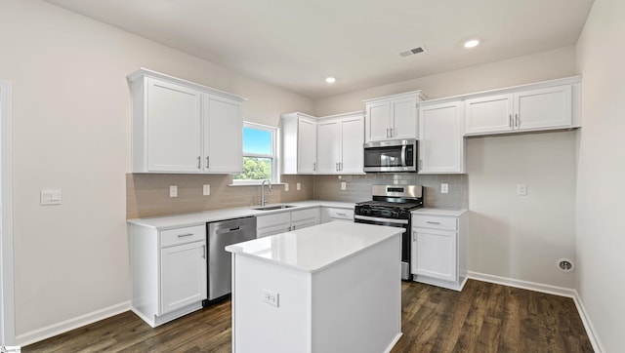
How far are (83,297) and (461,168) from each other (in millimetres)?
4144

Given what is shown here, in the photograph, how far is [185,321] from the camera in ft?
8.80

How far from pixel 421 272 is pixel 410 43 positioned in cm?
265

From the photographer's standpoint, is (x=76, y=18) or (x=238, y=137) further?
(x=238, y=137)

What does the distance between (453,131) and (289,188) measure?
256cm

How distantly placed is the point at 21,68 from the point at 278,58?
7.56ft

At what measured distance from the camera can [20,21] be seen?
2275 mm

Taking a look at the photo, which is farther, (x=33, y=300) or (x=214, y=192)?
(x=214, y=192)

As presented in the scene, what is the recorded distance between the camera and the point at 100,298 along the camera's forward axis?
2.69 meters

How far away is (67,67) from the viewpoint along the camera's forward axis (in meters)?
2.51

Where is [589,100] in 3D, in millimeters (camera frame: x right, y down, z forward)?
(2476, -677, 2627)

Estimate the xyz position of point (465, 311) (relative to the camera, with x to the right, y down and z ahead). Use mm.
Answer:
(1490, 1319, 2863)

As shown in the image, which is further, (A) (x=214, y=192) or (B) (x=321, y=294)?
(A) (x=214, y=192)

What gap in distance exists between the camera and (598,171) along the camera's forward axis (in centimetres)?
233

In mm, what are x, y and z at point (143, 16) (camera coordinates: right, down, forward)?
(-1497, -1420, 2596)

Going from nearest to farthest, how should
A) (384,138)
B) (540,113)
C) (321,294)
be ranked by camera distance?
(321,294), (540,113), (384,138)

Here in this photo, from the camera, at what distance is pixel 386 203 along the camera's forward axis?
4172mm

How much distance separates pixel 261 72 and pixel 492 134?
3000 mm

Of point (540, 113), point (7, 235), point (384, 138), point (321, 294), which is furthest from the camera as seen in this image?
point (384, 138)

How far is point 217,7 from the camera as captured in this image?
8.08ft

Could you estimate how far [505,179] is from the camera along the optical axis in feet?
11.7

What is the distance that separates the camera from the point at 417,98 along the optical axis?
3.86 meters

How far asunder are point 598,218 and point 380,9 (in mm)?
2421
